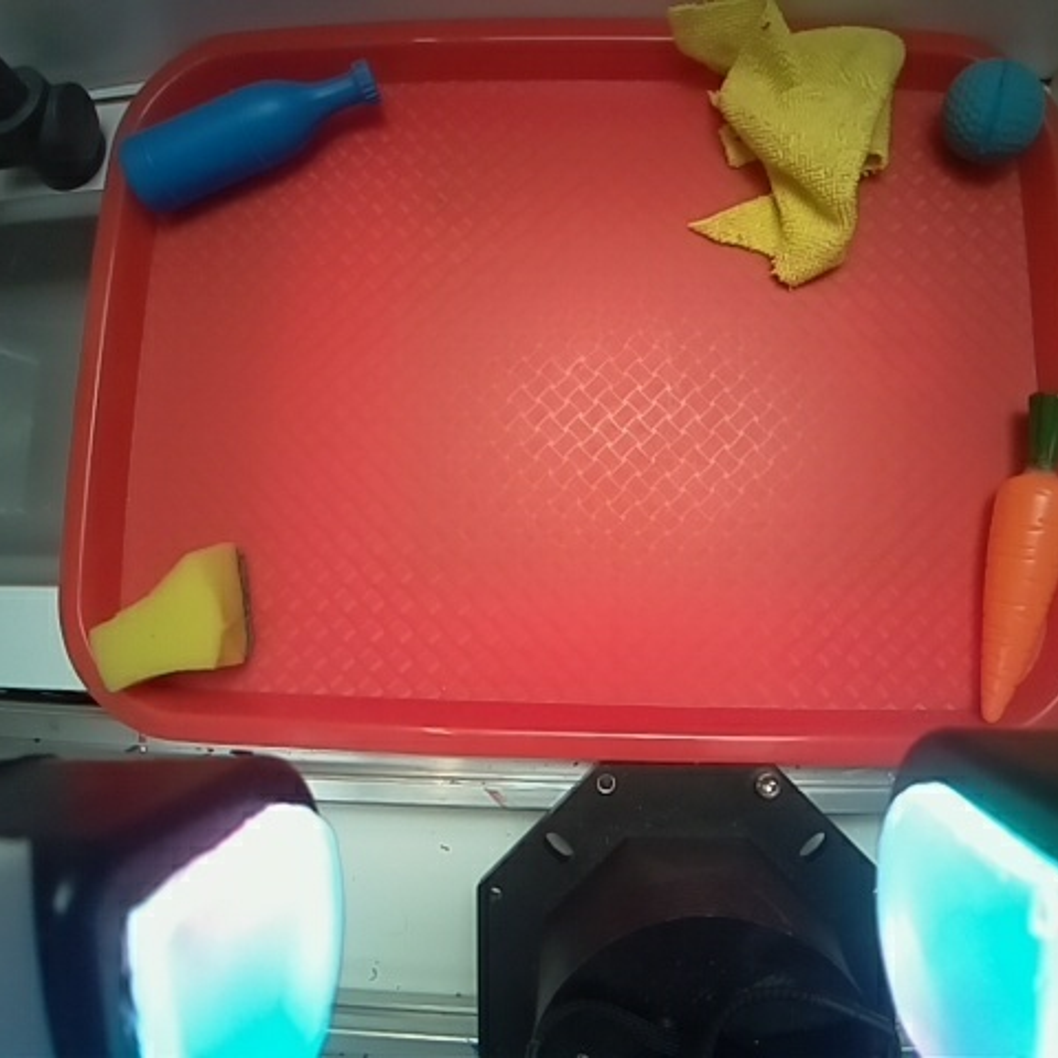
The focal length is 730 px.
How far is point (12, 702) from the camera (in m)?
0.30
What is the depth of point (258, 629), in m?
0.29
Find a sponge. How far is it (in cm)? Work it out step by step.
Location: (179, 622)
Edge pixels: (88, 635), (244, 601)
Apparent size = √((244 − 88)² + (635 − 601)²) = 160 px
True size ≈ 6.4 cm
Distance from the camera = focal length × true size ÷ apparent size = 730 × 6.4 ÷ 160 = 29.2 cm
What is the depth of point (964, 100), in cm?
27.1
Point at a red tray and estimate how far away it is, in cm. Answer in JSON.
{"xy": [571, 728], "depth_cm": 27.1}
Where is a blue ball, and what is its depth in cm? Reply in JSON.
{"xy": [992, 106], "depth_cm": 26.7}
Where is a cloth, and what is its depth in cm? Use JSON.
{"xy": [801, 133], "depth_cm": 27.2}
